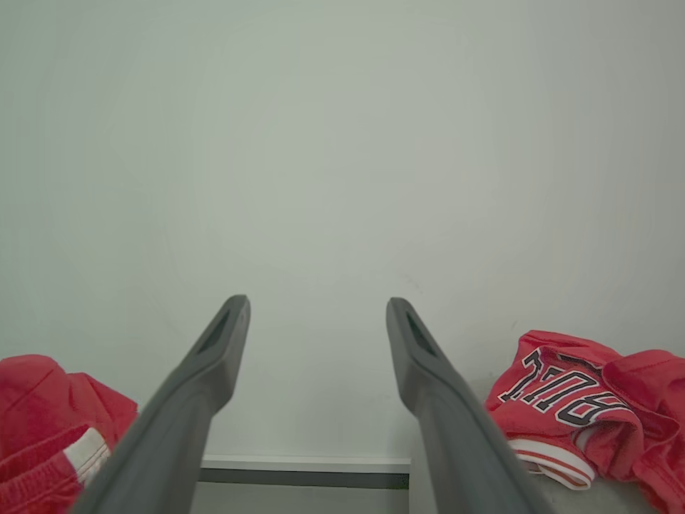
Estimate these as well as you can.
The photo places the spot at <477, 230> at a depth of twenty-one inches.
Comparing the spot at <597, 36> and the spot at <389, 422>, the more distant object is the spot at <389, 422>.
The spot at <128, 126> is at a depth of twenty-one inches.
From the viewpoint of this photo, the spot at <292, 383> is twenty-four inches away.
